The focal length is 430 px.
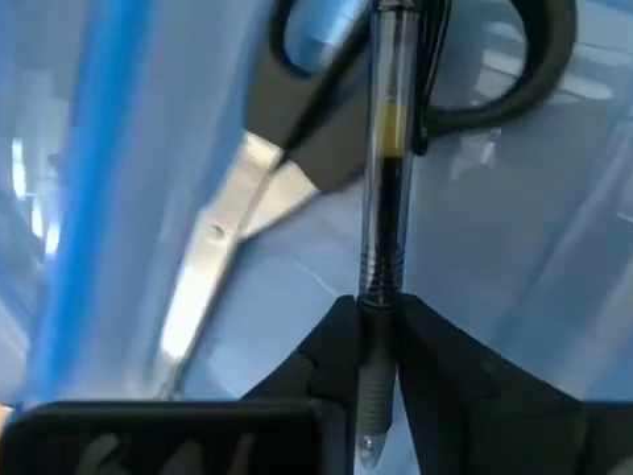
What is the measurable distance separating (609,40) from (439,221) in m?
0.050

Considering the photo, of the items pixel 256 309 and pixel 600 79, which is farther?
pixel 256 309

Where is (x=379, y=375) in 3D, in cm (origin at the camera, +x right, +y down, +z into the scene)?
(1.4, 3.2, 9.7)

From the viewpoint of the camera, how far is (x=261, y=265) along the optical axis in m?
0.134

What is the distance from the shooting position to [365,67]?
97 mm

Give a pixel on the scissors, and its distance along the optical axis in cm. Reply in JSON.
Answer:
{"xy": [255, 172], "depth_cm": 11.9}

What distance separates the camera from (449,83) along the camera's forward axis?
98mm

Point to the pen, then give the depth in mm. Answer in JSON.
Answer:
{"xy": [383, 172], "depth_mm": 86}

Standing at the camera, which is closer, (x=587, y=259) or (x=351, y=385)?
(x=351, y=385)

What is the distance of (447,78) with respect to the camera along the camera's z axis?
0.098 meters

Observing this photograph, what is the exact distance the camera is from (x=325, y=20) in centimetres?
10.7

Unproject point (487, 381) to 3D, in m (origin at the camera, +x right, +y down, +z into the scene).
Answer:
(0.025, 0.021, 0.061)

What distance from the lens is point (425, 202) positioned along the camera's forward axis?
0.349ft

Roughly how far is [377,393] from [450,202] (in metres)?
0.049

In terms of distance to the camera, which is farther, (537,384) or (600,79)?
(600,79)

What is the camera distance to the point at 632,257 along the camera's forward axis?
0.282ft

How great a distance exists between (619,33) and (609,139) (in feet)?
0.066

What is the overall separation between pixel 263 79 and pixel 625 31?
7.9 centimetres

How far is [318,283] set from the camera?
0.411 ft
